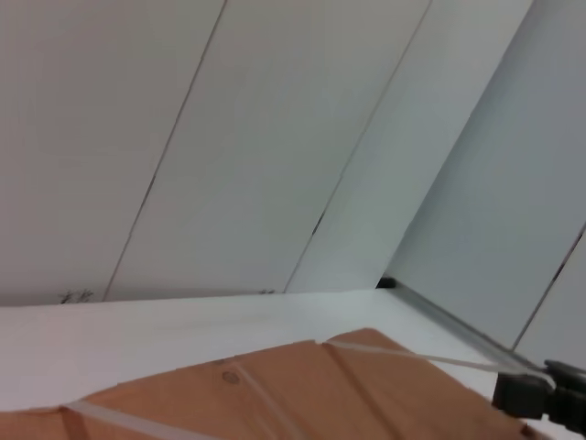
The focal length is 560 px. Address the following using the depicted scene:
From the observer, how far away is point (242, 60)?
61.5cm

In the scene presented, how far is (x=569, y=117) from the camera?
93.3cm

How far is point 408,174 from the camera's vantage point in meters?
0.99

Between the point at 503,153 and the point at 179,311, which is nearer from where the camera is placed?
the point at 179,311

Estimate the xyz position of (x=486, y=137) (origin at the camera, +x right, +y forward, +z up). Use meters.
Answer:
(0.368, 1.035, 0.156)

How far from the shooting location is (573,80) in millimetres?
933

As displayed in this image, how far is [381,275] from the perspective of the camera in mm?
1107

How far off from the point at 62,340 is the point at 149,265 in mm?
153

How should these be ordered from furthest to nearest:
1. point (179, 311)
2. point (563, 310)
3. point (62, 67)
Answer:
point (563, 310), point (179, 311), point (62, 67)

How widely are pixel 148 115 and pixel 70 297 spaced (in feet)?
0.73

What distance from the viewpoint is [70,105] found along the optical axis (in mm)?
513

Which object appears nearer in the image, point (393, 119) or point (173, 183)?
point (173, 183)

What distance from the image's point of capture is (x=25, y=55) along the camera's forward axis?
467 millimetres

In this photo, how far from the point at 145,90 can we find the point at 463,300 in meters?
0.74

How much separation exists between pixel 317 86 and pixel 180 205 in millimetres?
232

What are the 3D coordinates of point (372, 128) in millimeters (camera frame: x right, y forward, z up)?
(129, 844, 142)

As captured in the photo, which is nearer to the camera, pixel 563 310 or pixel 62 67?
pixel 62 67

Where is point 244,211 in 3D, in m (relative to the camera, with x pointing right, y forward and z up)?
(-0.056, 0.743, 0.015)

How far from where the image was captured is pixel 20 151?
1.654 ft

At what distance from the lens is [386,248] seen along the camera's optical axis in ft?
3.50

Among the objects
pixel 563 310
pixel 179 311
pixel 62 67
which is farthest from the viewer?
pixel 563 310

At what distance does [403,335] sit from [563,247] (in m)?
0.30

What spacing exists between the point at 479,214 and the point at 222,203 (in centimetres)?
54.8
